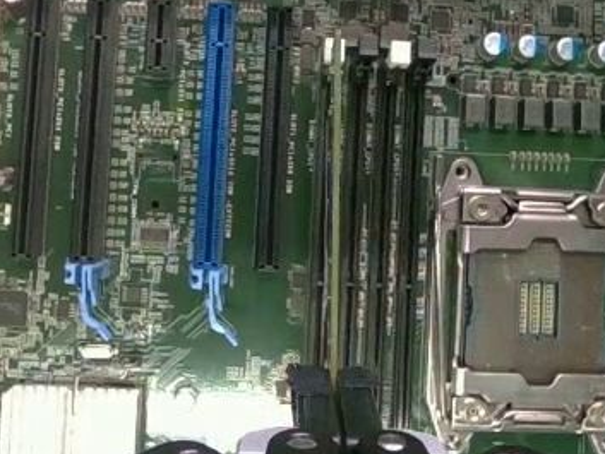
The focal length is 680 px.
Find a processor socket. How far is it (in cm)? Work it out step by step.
Position in the image: (537, 328)
Edges: (538, 429), (548, 191)
Span in pixels = √((548 − 538)² + (429 − 191)²) = 238 px
Real span ≈ 8.2 cm
Distance = focal length × real span / span in pixels = 680 × 8.2 / 238 = 23.4 cm
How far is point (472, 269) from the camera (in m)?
0.235
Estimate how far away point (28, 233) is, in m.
0.222
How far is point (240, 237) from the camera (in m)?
0.234
